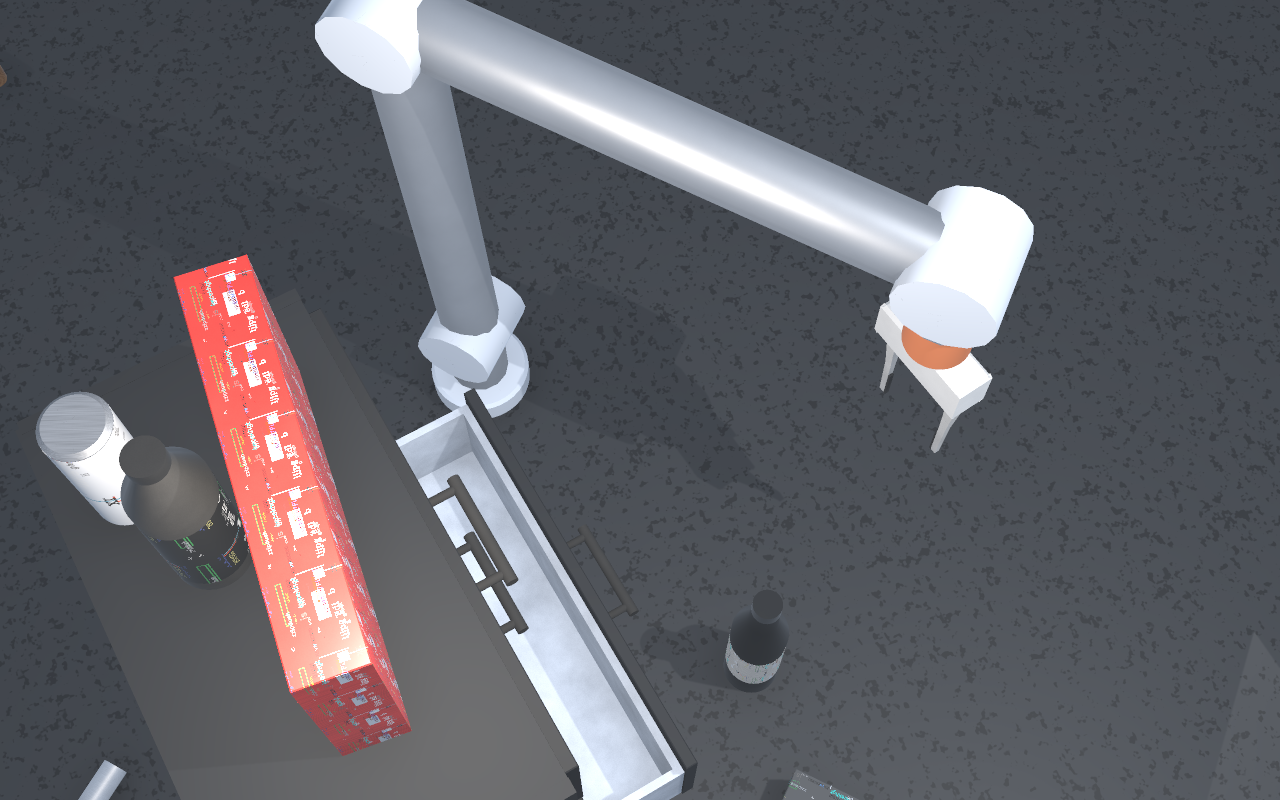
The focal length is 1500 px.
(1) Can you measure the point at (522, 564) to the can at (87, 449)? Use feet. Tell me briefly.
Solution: approx 2.0 ft
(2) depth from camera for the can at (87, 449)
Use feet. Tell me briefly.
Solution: It's roughly 3.4 ft from the lens.
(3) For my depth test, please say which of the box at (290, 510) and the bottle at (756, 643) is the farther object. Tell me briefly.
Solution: The bottle is deeper.
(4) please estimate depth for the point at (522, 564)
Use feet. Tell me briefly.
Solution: Somewhere near 5.1 ft.
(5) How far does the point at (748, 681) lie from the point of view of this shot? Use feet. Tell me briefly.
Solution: Maybe 5.3 ft.
